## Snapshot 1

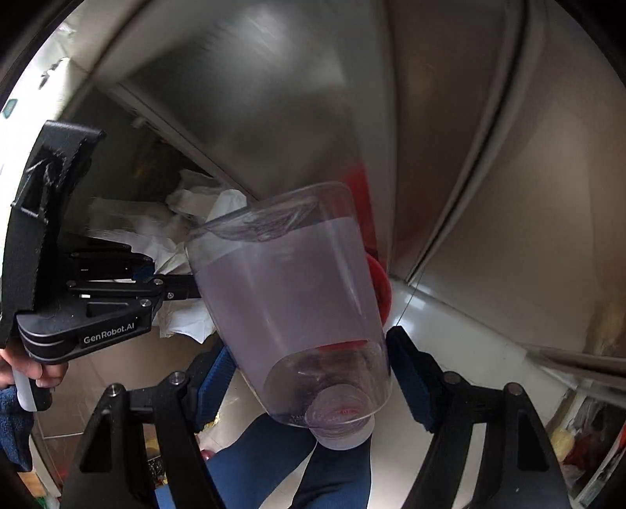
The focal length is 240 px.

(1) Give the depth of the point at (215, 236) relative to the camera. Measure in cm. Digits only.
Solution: 8.1
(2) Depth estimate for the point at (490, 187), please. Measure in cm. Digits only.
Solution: 11.3
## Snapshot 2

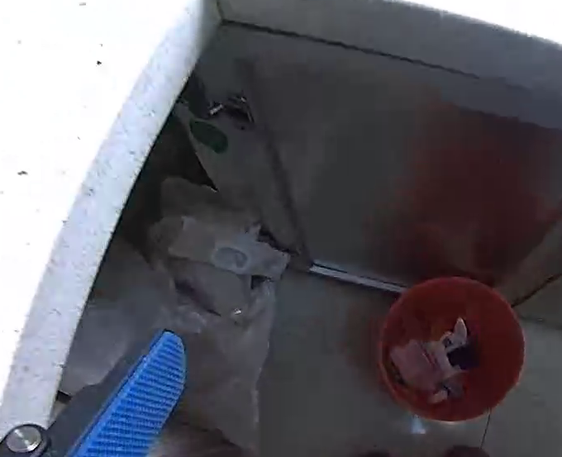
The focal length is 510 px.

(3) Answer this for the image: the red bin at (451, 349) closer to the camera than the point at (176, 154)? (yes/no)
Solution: no
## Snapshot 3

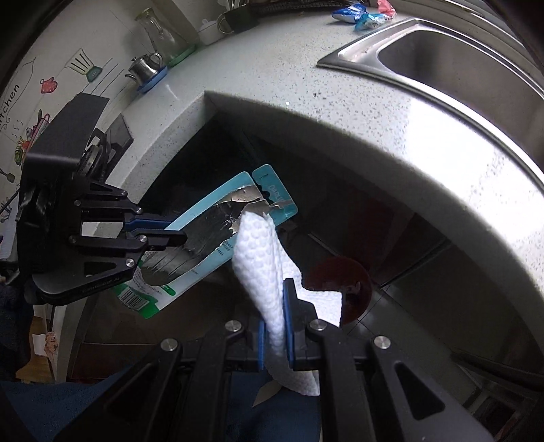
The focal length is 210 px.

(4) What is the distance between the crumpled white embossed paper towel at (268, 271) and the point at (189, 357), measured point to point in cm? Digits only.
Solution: 4.9
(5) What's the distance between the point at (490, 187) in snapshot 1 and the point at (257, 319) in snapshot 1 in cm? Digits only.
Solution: 15.0
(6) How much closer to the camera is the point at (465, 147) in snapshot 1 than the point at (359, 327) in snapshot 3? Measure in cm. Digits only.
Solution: 63.6
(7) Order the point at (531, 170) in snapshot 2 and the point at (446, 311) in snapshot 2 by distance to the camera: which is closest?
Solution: point at (531, 170) in snapshot 2
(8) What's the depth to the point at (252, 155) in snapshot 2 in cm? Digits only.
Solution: 53.1
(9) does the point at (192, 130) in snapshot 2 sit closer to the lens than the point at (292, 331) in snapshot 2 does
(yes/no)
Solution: yes
